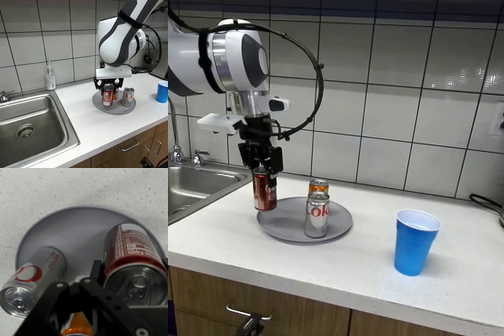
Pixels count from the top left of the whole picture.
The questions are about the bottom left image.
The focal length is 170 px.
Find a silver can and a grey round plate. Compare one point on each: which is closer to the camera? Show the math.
Silver can: at (42, 271), depth: about 22.9 cm
Grey round plate: at (74, 224), depth: about 26.4 cm
Compare the depths: 22.9 < 26.4
Closer: silver can
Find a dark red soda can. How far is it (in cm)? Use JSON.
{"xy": [133, 242], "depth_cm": 16.0}
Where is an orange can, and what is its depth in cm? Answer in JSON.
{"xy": [78, 324], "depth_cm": 23.7}
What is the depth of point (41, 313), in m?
0.090
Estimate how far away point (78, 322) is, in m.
0.240
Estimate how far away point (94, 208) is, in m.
0.246
